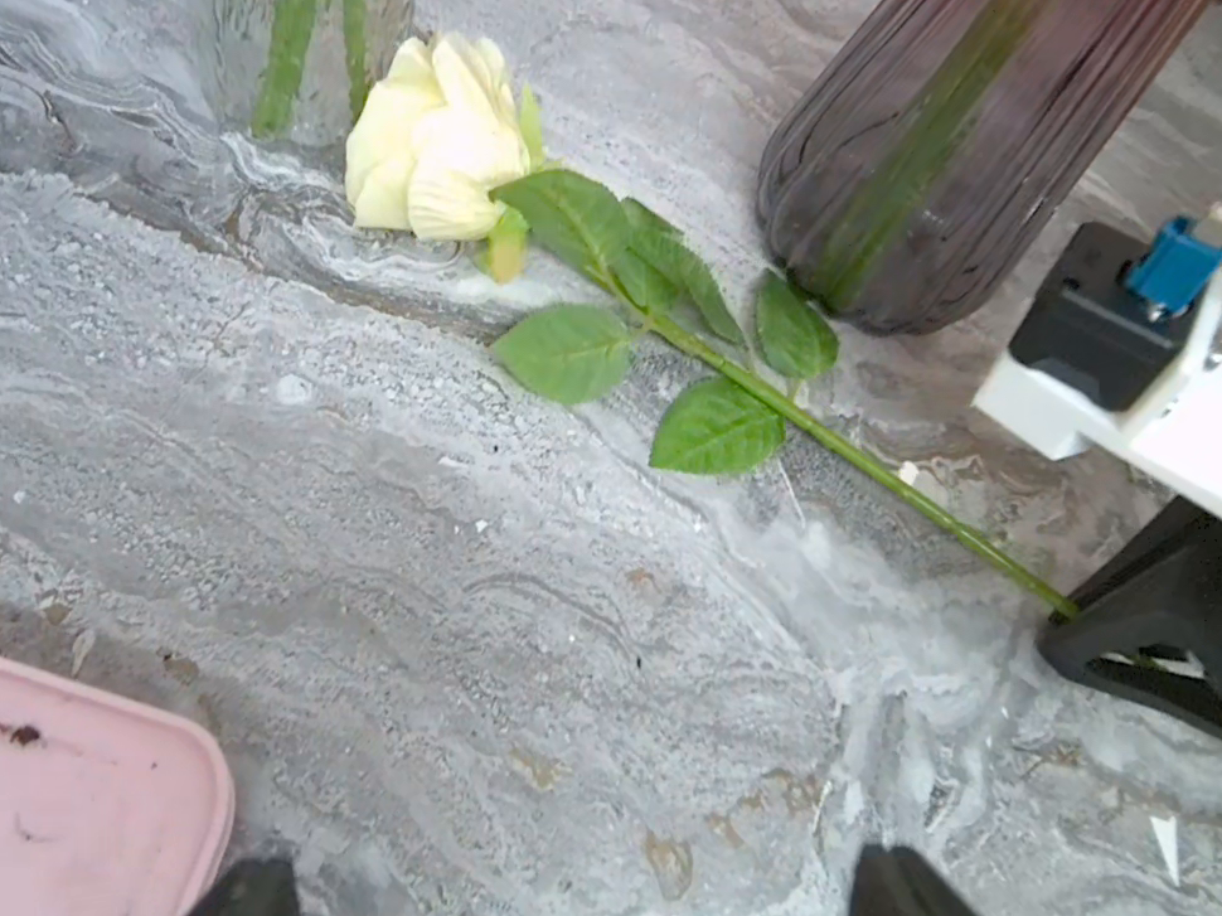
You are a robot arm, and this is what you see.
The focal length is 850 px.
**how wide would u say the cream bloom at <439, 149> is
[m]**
About 0.058 m across.

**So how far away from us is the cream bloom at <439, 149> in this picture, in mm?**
Approximately 275 mm.

